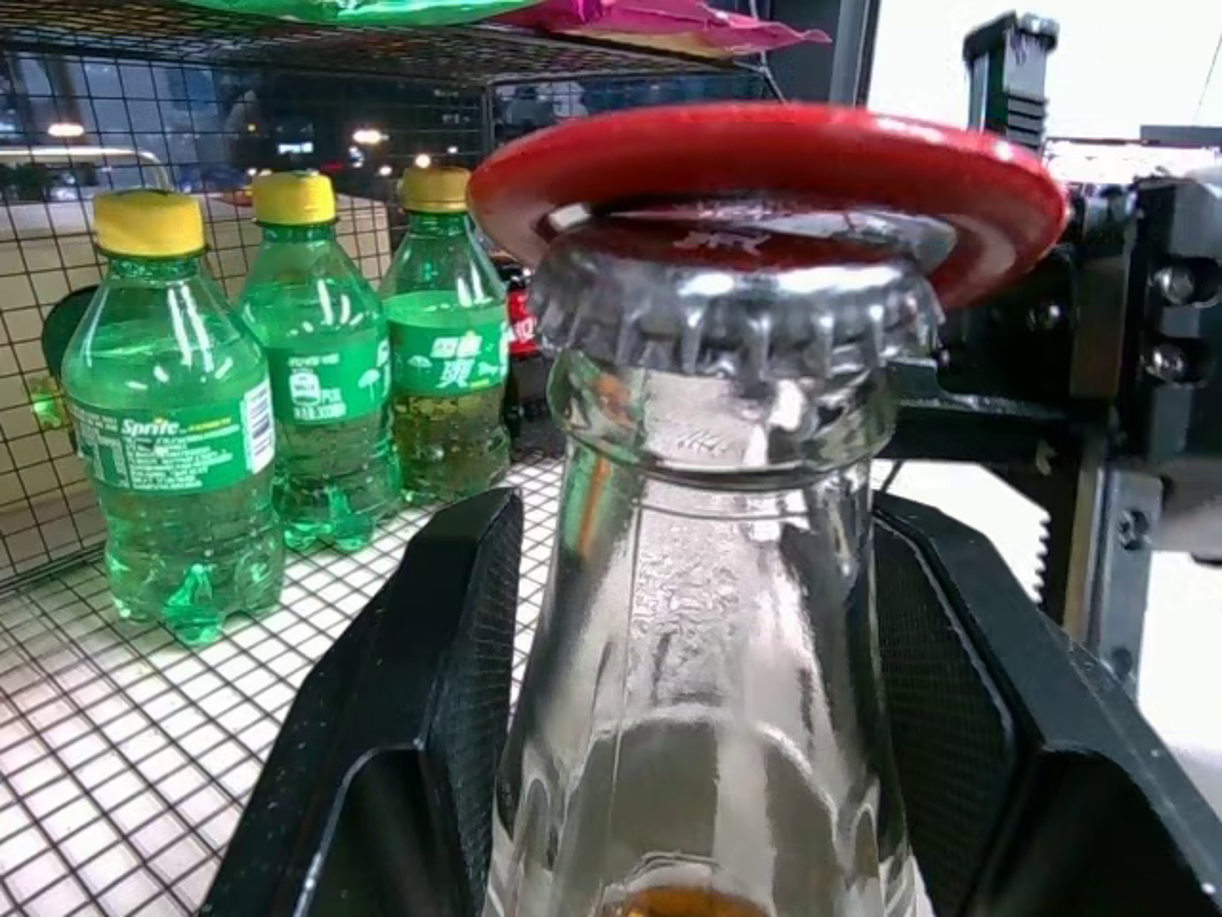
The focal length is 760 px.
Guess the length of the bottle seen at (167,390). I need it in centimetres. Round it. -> 16
